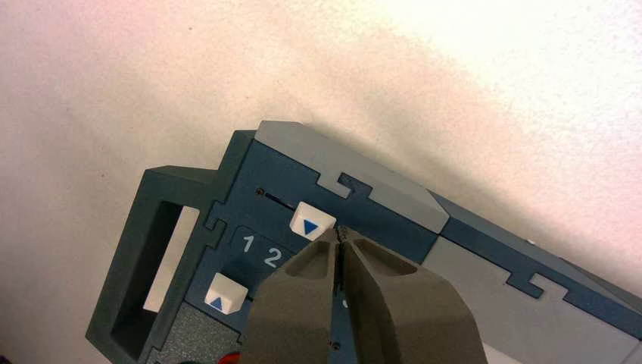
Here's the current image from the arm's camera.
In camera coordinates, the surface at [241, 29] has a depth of 24 centimeters.
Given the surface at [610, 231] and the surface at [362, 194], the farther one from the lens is the surface at [610, 231].
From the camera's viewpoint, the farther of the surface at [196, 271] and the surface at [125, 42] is the surface at [125, 42].
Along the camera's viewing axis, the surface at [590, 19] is 20 centimeters out.
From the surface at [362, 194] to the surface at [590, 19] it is 19 centimeters.
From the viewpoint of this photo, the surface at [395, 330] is 7 centimeters away.
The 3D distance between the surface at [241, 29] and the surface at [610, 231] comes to 30 centimeters.
